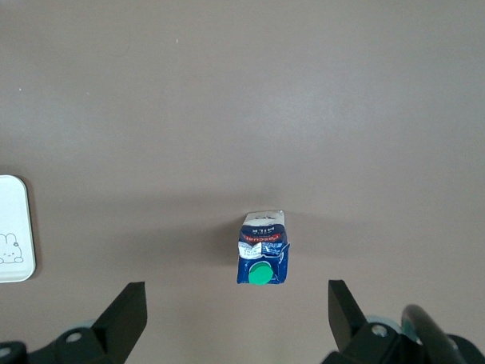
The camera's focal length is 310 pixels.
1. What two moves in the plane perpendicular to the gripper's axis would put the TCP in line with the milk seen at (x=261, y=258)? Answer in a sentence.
The alignment correction needed for the milk seen at (x=261, y=258) in the tool frame is 1.9 centimeters to the right and 8.8 centimeters down.
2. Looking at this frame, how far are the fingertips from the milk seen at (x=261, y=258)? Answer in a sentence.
The fingertips are 27.0 centimeters from the milk seen at (x=261, y=258).
